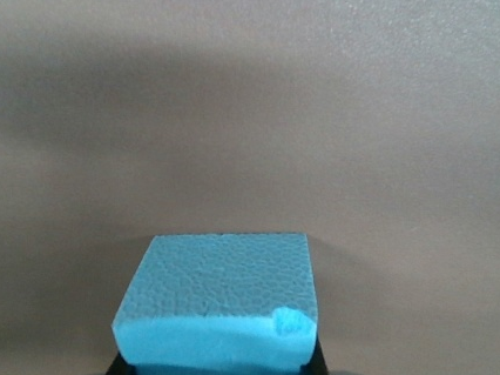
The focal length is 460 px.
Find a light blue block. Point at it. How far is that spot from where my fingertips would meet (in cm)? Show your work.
Where the fingertips would meet: at (224, 346), depth ≈ 16.4 cm
Light blue block: at (216, 320), depth ≈ 12.3 cm
Ahead = object depth - fingertip depth = 12.3 - 16.4 = -4.1 cm
Right of the fingertips ≈ 0.1 cm
Down from the fingertips ≈ -2.2 cm
Distance = √(ahead² + right² + down²) = √((-4.1)² + 0.1² + (-2.2)²) = 4.7 cm
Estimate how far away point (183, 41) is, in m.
0.152
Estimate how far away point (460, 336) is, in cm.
18.3
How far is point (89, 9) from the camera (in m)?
0.150
